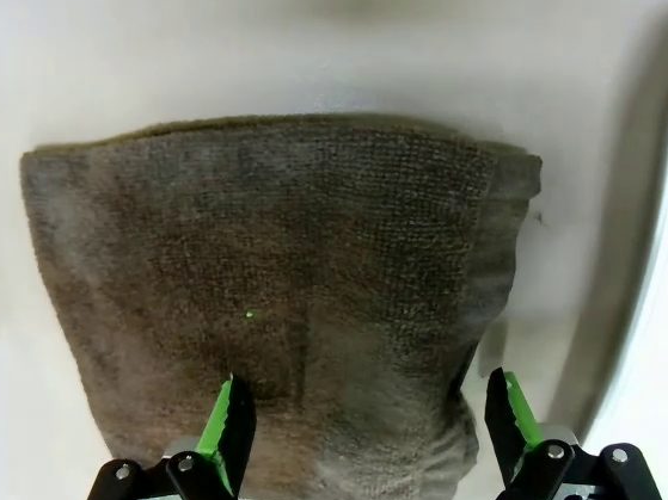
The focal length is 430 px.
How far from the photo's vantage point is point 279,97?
0.399 feet

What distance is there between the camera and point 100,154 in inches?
4.91

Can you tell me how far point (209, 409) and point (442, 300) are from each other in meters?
0.099

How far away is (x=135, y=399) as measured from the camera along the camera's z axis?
0.531ft

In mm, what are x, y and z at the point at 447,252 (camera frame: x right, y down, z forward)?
(31, 1, 119)

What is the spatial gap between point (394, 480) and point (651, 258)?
4.93 inches

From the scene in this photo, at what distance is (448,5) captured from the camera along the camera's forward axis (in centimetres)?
10.6

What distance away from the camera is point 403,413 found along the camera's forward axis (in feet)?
0.449

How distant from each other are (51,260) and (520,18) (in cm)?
17.8

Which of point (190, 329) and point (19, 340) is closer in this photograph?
point (190, 329)

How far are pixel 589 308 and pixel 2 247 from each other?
23.9 centimetres

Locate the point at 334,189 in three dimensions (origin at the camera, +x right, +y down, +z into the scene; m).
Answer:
(0.000, -0.017, 0.119)

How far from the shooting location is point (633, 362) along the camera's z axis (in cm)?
14.7

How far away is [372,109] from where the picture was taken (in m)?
0.121

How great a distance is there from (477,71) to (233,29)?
2.80 inches

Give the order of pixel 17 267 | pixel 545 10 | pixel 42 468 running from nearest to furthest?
pixel 545 10, pixel 17 267, pixel 42 468

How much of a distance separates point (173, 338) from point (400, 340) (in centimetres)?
7.9

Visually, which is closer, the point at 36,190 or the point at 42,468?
the point at 36,190

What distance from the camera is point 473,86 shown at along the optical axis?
0.115 m

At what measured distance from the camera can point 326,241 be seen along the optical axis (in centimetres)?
12.5

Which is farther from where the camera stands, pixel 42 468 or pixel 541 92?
pixel 42 468

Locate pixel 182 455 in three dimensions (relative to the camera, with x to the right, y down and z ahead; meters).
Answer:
(-0.039, 0.051, 0.098)

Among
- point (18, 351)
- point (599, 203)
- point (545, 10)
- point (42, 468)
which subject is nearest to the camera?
point (545, 10)
